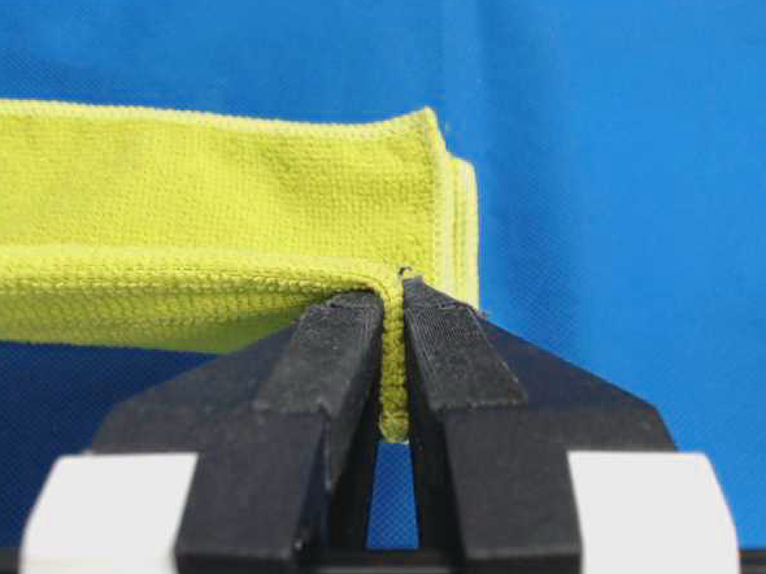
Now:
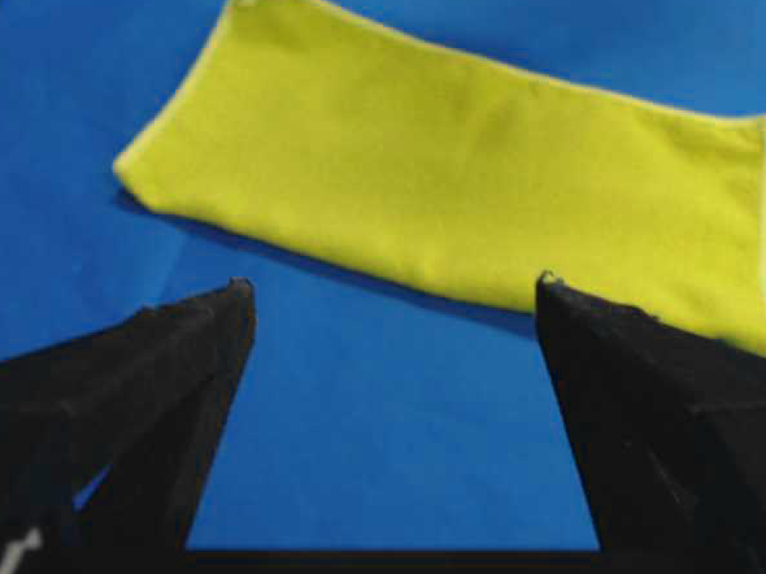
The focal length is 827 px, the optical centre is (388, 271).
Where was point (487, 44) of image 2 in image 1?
out of view
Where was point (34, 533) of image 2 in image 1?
on the gripper
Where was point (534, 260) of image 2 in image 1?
out of view
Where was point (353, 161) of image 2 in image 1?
out of view
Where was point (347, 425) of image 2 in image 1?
out of view
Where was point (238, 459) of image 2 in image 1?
out of view
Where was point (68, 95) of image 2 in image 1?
out of view
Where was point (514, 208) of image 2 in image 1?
out of view
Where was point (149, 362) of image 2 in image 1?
on the gripper
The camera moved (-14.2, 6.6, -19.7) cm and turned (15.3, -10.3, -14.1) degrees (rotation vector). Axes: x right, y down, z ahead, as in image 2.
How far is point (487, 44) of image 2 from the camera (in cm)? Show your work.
In image 1: out of view, so can't triangulate
Depth ≈ 44.1 cm
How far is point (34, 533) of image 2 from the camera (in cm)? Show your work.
In image 1: it moves with the camera, so can't triangulate
Depth ≈ 8.8 cm
